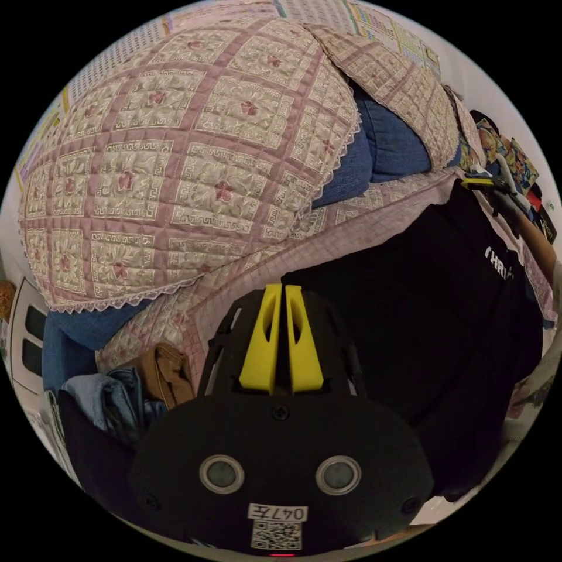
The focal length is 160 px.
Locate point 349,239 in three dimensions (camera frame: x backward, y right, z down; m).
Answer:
(-0.442, 0.192, -0.130)

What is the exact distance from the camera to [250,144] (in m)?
0.271

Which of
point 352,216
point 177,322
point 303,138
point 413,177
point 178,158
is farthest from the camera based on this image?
point 413,177

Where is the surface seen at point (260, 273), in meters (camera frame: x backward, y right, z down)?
(-0.434, -0.058, -0.030)

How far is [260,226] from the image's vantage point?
1.297ft

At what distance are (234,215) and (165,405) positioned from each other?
484 millimetres

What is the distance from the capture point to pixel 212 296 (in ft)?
1.390

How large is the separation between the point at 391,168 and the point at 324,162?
453mm

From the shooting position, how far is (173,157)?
0.743ft

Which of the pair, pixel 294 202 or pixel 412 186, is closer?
pixel 294 202

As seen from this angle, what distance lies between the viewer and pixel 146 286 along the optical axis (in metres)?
0.335

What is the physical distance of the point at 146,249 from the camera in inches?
11.45

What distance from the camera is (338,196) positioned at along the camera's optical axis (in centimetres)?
48.2

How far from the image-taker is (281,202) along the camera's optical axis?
375 mm

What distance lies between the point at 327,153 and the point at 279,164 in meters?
0.146

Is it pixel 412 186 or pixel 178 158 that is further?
pixel 412 186

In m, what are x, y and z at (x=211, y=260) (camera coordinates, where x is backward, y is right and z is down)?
(-0.402, -0.184, -0.063)

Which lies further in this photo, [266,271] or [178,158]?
[266,271]

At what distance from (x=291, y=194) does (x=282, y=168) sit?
0.067 metres

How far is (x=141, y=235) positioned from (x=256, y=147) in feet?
1.031

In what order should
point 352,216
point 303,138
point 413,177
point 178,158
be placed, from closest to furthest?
1. point 178,158
2. point 303,138
3. point 352,216
4. point 413,177

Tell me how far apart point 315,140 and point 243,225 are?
28.8 centimetres

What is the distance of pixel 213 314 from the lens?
0.396 metres
